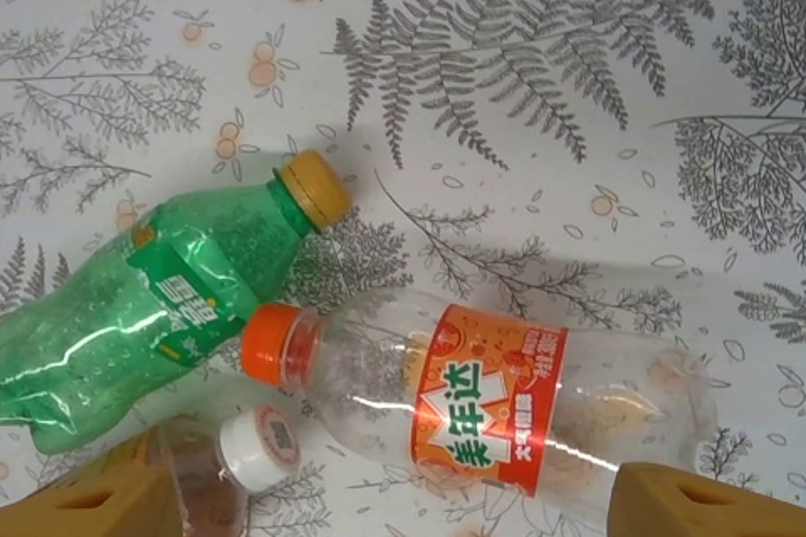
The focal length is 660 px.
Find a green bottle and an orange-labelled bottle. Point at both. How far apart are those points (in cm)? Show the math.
Green bottle: at (130, 319), depth ≈ 24.1 cm
Orange-labelled bottle: at (507, 403), depth ≈ 20.0 cm
Offset across the image ≈ 13.2 cm
Depth offset = 24.1 − 20.0 = 4.1 cm
Straight-line distance = √(offset across the image² + depth offset²) = √(13.2² + 4.1²) = 13.8 cm
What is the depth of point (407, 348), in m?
0.22
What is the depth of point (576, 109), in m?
0.26
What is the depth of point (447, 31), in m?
0.27
